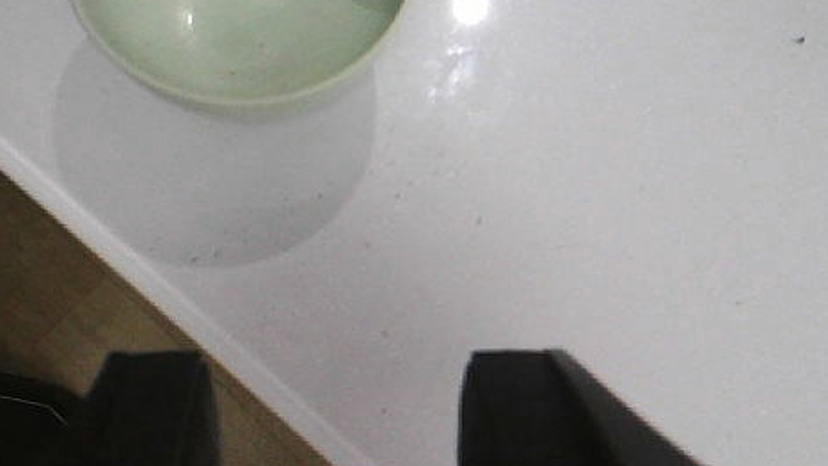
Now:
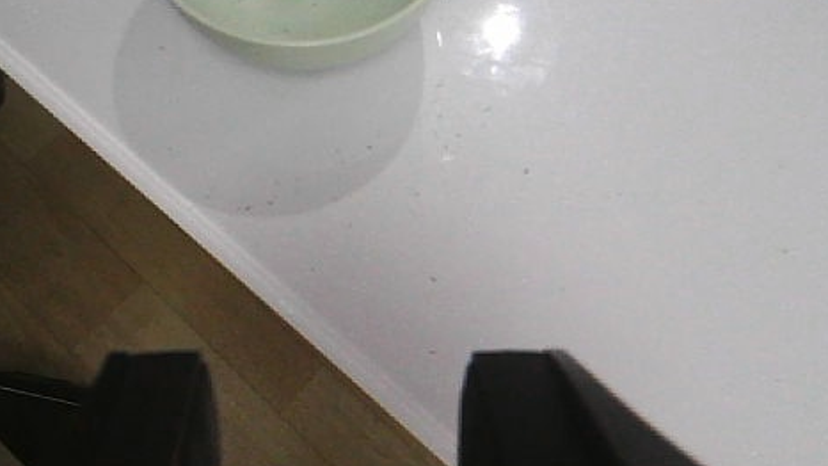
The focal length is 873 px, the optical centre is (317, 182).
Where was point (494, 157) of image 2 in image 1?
[446, 205]
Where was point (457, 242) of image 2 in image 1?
[408, 295]
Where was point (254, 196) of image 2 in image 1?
[201, 248]
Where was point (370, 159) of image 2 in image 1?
[320, 207]
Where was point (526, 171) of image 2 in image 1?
[478, 219]
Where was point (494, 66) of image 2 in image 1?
[446, 109]
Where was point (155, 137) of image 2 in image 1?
[98, 186]
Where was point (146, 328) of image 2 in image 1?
[110, 324]
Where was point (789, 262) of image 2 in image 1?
[738, 312]
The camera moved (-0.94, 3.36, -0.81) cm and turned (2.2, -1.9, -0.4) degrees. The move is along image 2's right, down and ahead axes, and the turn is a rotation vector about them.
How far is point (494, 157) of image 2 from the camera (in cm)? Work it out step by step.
Match in image 1: (446, 205)
Lens distortion: small
Corrected for the turn = (446, 205) rotated by (-2.2, 1.9, 0.4) degrees = (476, 240)
Shift in y = 240 − 157 = 83 px
Pixels from centre = 240 − 182 = 58 px
Depth = (focal length × move down − pixels from centre × move ahead) / shift = (873 × 3.36 − 58 × (-0.81)) / 83 = (2933.28 − (-46.98)) / 83 = 2980.26 / 83 = 35.9 cm
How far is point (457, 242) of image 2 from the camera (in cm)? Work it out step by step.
Match in image 1: (408, 295)
Lens distortion: small
Corrected for the turn = (408, 295) rotated by (-2.2, 1.9, 0.4) degrees = (437, 331)
Shift in y = 331 − 242 = 89 px
Pixels from centre = 331 − 182 = 149 px
Depth = (focal length × move down − pixels from centre × move ahead) / shift = (873 × 3.36 − 149 × (-0.81)) / 89 = (2933.28 − (-120.69)) / 89 = 3053.97 / 89 = 34.3 cm
